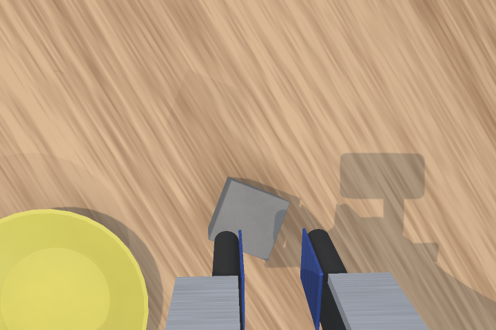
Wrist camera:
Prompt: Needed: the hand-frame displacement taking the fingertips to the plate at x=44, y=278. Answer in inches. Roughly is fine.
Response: 6 in left / 4 in down / 4 in forward

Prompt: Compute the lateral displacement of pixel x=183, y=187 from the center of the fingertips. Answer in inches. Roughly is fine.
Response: 2 in left

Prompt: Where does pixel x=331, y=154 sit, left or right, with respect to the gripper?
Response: Right

